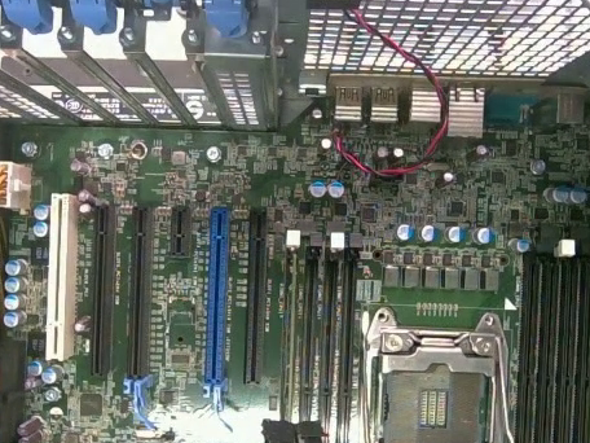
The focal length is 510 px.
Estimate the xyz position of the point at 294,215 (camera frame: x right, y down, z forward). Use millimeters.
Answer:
(-1, -3, 272)

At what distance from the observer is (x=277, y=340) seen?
0.267 metres

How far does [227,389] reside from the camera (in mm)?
263

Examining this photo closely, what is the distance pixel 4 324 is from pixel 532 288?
282 mm

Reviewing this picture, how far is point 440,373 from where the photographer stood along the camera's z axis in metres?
0.267

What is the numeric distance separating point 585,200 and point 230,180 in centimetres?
18.5

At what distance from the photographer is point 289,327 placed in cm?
26.6

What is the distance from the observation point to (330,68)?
235 mm

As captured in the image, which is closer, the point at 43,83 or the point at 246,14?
the point at 246,14

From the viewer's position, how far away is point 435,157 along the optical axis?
27.5 cm

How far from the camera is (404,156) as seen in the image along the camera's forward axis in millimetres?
274

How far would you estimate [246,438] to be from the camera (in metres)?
0.264

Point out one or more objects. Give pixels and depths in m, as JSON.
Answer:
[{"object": "socket", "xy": [431, 404], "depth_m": 0.266}]

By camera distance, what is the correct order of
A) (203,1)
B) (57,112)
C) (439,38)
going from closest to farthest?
(203,1) → (439,38) → (57,112)

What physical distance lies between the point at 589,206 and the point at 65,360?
29.1 cm

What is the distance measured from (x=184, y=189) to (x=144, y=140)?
0.113 feet

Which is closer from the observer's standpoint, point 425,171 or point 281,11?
point 281,11

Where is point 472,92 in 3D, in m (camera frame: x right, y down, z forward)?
(0.083, -0.060, 0.247)
